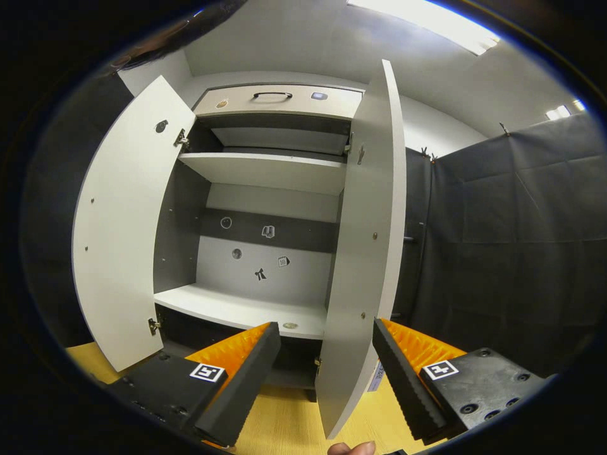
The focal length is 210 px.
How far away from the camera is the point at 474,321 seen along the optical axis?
1.958 ft

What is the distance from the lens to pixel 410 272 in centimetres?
102.8

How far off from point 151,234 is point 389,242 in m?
0.536

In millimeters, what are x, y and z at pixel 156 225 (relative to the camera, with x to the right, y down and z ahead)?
(-395, -8, 439)

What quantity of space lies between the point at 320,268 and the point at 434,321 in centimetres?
76.0

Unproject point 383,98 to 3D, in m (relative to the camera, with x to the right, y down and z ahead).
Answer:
(0.107, -0.209, 0.217)

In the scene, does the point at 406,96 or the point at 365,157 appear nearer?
the point at 365,157

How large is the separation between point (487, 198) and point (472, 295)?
1.822 ft

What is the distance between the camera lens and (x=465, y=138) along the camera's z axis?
1.347 meters

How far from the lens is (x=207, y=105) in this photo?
0.467m

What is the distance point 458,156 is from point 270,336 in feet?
4.545

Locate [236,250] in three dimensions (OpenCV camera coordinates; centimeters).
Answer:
(-25.2, 9.7, 73.1)

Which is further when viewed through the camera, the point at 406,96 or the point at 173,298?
the point at 406,96

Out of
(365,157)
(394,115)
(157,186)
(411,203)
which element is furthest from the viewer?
(411,203)

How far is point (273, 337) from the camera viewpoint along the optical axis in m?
0.127

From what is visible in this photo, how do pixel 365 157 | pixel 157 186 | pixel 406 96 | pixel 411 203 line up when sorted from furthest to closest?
1. pixel 406 96
2. pixel 411 203
3. pixel 157 186
4. pixel 365 157

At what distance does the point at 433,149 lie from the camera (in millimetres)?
1224

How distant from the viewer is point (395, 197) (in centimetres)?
17.5

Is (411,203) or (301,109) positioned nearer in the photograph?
(301,109)

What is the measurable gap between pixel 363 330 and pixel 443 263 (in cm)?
99.9

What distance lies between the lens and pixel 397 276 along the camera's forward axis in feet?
0.545

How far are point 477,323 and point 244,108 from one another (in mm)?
1325

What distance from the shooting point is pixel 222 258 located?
726 mm
